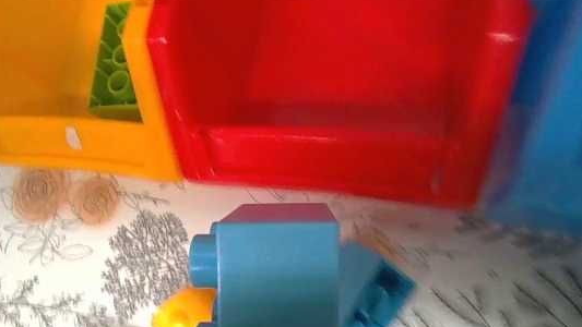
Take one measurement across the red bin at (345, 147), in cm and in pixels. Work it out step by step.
True size ≈ 11.9 cm
Edge pixels: (156, 74), (513, 74)
Size in the image = 513 - 156 = 357 px
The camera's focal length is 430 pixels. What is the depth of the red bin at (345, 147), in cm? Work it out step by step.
Distance = focal length * true size / size in the image = 430 * 11.9 / 357 = 14.3 cm
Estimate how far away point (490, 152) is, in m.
0.142
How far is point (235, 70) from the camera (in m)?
0.208
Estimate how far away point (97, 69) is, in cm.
22.7
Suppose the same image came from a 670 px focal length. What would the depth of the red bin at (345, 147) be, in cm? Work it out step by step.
Distance = focal length * true size / size in the image = 670 * 11.9 / 357 = 22.3 cm
